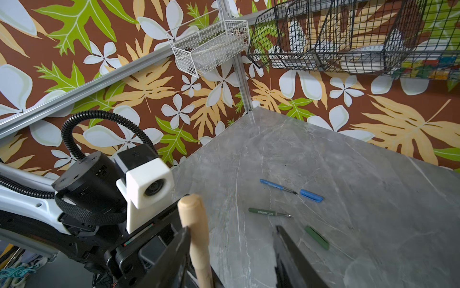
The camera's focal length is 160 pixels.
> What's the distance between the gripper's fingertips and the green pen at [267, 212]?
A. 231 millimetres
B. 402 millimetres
B.
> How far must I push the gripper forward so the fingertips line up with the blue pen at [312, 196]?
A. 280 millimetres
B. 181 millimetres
A.
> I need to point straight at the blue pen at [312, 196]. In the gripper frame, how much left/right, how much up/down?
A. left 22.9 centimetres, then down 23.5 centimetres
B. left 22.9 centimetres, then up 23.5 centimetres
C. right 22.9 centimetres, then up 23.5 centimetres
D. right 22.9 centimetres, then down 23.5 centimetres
D.
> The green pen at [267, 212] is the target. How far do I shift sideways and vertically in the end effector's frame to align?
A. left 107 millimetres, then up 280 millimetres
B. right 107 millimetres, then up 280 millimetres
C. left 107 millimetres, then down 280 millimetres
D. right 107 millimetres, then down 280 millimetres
D.
